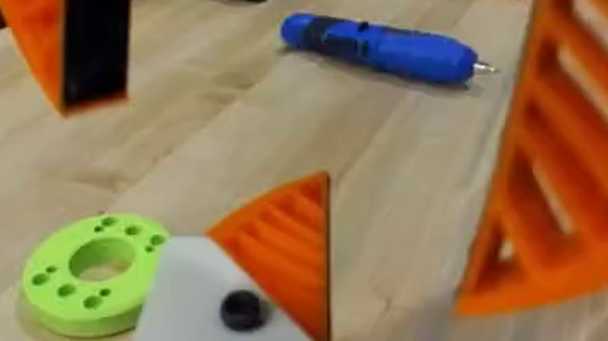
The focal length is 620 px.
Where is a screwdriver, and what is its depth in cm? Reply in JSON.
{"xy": [379, 48], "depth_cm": 61.0}
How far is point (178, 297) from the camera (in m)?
0.12
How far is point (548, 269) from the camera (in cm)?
11.0
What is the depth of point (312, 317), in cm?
12.4
